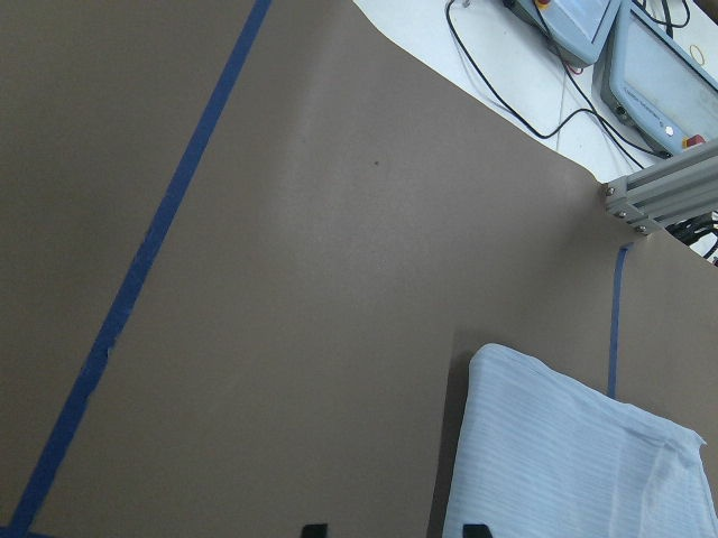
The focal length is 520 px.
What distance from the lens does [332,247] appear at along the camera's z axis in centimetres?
35.7

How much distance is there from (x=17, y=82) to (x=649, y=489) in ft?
1.809

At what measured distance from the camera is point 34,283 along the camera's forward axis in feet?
0.864

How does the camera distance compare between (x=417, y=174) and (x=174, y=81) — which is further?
(x=417, y=174)

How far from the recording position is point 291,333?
0.326 meters

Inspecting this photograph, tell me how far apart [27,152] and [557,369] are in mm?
406

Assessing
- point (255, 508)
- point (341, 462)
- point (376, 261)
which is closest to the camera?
point (255, 508)

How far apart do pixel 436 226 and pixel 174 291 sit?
0.673 feet

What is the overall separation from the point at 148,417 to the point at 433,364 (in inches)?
7.61

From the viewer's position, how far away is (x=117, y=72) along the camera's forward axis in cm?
31.1

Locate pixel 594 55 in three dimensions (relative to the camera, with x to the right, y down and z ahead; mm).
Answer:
(328, -304, 729)

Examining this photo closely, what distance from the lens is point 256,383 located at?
30.7 centimetres

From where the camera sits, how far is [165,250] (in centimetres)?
30.0

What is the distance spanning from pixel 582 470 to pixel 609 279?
18.7 cm

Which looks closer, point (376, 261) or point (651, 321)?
point (376, 261)

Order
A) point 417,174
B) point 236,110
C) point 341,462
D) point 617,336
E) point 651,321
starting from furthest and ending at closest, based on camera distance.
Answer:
point 651,321 > point 617,336 > point 417,174 > point 236,110 > point 341,462

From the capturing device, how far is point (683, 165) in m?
0.458

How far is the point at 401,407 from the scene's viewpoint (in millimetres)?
354

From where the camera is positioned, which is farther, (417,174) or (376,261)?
(417,174)

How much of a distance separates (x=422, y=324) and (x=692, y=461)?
12.38 inches

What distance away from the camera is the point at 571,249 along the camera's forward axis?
48.3cm

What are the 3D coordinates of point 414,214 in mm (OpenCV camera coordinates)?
(42, -44, 399)

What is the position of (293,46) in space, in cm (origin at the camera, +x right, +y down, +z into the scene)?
(-4.8, -16.5, 38.0)
